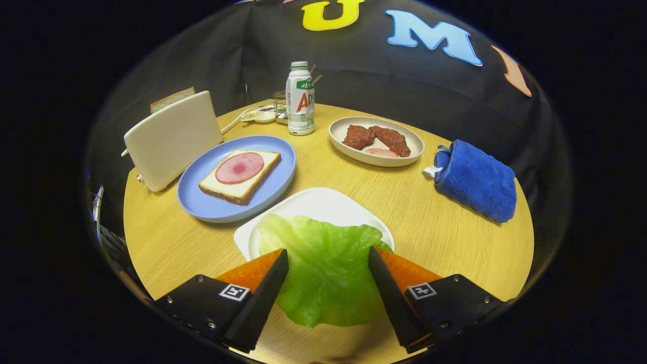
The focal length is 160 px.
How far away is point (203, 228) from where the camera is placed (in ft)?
0.55

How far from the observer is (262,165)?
9.17 inches

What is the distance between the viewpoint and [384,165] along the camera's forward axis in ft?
0.86

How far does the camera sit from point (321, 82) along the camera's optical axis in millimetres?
549

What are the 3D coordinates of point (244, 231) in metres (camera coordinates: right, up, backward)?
(-0.092, -0.058, -0.155)

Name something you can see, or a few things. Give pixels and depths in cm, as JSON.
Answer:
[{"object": "tray", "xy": [313, 202], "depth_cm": 20.4}]

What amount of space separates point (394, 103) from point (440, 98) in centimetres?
18.1

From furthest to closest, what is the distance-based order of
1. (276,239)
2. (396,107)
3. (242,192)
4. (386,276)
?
(396,107), (242,192), (276,239), (386,276)

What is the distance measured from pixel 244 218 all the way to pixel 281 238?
0.06 m

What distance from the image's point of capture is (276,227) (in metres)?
0.16

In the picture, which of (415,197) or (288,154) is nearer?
(415,197)

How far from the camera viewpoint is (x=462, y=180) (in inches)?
7.54

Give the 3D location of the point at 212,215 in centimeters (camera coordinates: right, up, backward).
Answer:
(-15.6, -4.7, -17.6)

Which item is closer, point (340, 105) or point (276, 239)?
point (276, 239)

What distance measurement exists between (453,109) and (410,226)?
51.7 centimetres

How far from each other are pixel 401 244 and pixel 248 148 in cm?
31.7

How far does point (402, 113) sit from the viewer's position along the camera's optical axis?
492mm

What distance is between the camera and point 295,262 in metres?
0.13
